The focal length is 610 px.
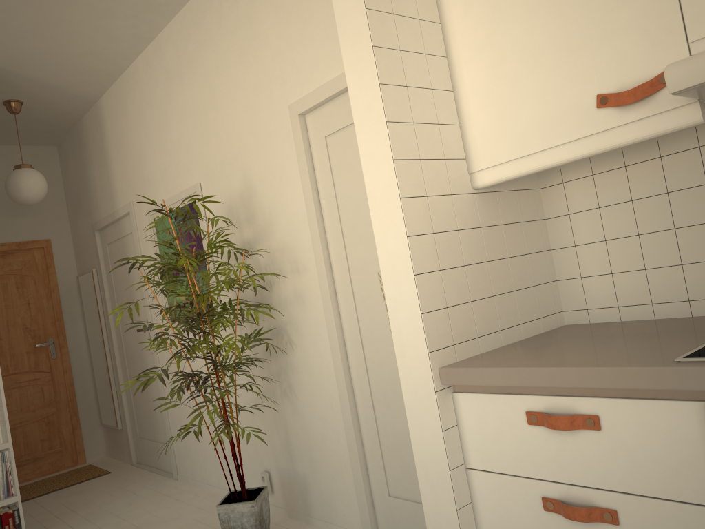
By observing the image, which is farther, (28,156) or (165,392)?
(28,156)

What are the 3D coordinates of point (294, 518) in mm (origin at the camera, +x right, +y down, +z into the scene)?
(-306, 1356, 3208)

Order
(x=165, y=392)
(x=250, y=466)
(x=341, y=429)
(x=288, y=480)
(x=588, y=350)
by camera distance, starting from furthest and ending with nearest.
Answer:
(x=165, y=392) > (x=250, y=466) > (x=288, y=480) > (x=341, y=429) > (x=588, y=350)

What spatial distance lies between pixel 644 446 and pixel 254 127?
2.42 m

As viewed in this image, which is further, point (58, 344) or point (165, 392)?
point (58, 344)

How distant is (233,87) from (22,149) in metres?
3.28

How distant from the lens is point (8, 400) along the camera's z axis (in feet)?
16.9

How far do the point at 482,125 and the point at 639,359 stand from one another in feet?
2.41

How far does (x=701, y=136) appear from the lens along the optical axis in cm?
153

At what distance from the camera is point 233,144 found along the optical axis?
3264 mm

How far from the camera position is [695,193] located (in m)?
1.56

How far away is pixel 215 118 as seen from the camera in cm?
337

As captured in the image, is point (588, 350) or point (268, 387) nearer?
point (588, 350)

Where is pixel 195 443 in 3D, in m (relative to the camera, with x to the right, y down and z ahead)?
(-1.05, 1.23, 4.07)

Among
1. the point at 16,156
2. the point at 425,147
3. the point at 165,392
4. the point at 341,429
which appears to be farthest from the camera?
the point at 16,156

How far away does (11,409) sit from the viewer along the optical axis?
5.16 m

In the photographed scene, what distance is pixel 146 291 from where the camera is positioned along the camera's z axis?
4400 mm

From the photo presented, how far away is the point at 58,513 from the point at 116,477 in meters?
0.69

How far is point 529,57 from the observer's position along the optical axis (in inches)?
59.0

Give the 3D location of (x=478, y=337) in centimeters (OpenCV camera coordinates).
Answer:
(33, 21, 161)

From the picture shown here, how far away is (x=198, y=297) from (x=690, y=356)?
6.84 ft

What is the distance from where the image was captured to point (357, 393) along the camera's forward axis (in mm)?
2742

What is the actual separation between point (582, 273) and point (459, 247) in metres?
0.46
